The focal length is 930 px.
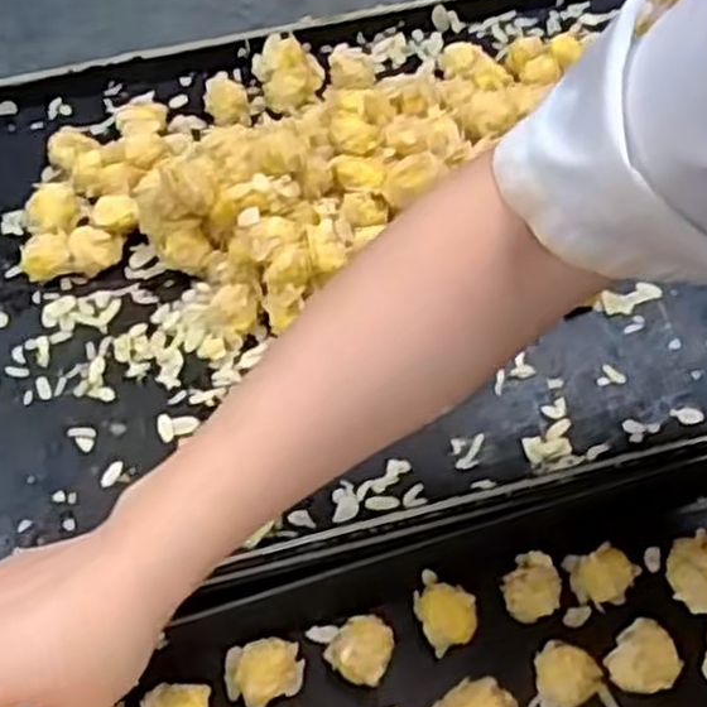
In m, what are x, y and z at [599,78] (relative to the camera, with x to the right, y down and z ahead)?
(0.089, -0.099, 0.331)

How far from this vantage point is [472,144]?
610 millimetres

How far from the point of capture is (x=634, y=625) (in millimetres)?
488

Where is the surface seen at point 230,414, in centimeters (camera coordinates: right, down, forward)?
(-5.0, 2.5, 38.4)

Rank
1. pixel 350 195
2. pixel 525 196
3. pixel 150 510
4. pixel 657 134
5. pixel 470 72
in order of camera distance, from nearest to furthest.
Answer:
pixel 657 134
pixel 525 196
pixel 150 510
pixel 350 195
pixel 470 72

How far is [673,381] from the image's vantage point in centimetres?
56.9

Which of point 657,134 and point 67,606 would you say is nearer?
point 657,134

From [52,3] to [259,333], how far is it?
38.6cm

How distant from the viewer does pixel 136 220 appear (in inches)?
24.51

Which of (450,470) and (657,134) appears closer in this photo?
(657,134)

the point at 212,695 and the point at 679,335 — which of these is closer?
the point at 212,695

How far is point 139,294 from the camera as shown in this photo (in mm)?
614

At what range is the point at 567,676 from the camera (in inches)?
18.71

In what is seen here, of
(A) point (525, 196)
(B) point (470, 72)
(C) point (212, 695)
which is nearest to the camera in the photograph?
(A) point (525, 196)

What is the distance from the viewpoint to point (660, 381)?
569 mm

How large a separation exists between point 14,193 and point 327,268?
9.95 inches

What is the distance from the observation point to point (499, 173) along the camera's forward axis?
0.355 m

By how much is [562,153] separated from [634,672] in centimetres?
27.7

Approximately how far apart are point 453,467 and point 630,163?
26.7cm

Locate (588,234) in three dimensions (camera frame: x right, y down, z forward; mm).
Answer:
(87, -45, 344)

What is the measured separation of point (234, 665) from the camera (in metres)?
0.485

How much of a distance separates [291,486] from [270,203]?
23.5 centimetres

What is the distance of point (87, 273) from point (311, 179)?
0.162 meters
